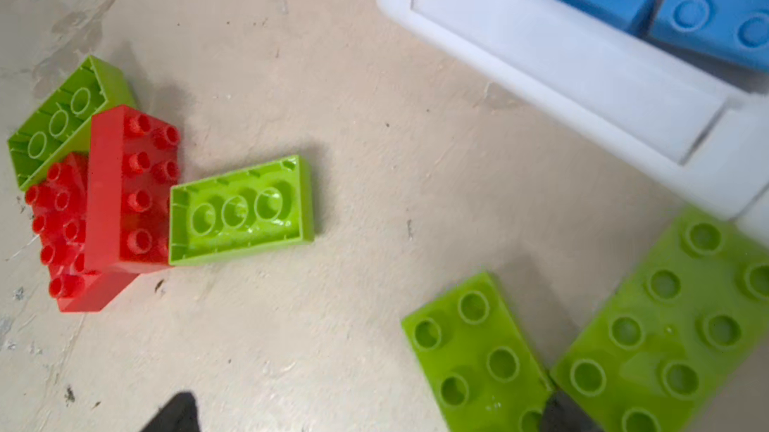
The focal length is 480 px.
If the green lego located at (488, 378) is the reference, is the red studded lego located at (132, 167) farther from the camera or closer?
Farther.
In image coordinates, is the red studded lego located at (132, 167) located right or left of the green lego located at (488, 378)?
Left.
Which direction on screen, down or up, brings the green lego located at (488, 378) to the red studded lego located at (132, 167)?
Up.
